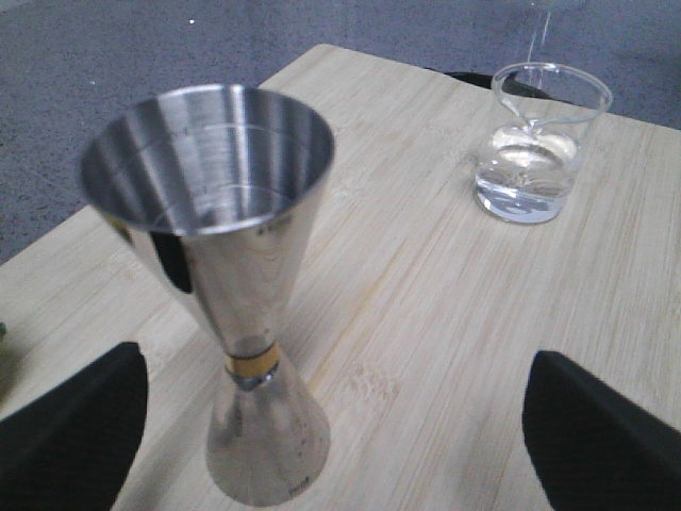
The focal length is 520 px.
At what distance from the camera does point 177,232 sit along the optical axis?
8.1cm

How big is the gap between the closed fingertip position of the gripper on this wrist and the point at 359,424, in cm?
7.2

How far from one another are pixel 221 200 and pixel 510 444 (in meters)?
0.125

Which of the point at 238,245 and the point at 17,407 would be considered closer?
the point at 238,245

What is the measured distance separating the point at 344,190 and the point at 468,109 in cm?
11.5

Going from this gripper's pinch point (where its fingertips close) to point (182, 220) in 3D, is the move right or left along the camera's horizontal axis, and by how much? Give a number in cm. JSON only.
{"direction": "left", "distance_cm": 3.5}

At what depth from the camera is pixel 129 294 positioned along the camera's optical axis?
8.79 inches

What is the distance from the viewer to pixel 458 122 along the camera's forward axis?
0.322 meters

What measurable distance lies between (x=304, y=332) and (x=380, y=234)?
65mm

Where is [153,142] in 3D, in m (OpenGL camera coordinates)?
(-0.040, 0.019, -0.112)

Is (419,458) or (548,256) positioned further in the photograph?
(548,256)

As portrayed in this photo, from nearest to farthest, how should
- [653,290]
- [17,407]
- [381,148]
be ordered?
[17,407]
[653,290]
[381,148]

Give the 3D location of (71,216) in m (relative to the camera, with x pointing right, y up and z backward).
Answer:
(-0.131, 0.008, -0.257)

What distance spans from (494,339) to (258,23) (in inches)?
15.02

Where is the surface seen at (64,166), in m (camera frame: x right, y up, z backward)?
(-0.166, 0.040, -0.317)

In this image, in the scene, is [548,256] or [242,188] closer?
[242,188]

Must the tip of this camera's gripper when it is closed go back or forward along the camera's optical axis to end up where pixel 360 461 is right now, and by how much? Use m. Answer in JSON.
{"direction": "forward", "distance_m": 0.055}

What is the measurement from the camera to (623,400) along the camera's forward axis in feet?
0.301

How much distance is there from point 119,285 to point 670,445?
0.207m

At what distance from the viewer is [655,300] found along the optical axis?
22.0cm

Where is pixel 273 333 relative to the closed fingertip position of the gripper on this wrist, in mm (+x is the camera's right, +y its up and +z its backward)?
(-16, 9, -10)

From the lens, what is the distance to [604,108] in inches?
8.60

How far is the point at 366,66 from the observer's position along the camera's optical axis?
1.238ft

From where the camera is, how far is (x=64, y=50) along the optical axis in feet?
1.418

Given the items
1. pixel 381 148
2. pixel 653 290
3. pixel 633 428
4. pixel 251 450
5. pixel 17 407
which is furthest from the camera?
pixel 381 148

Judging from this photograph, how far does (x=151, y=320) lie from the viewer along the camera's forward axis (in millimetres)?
213

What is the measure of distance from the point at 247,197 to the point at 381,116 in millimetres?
221
